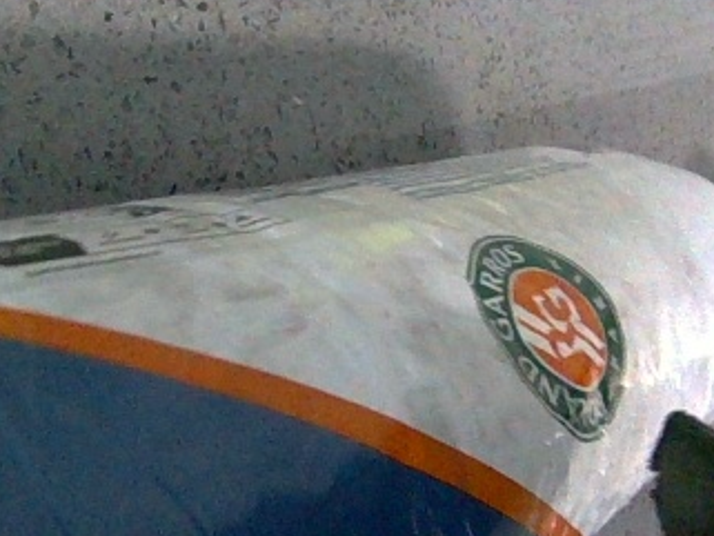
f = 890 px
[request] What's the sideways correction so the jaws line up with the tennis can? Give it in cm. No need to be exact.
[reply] left: 1 centimeter
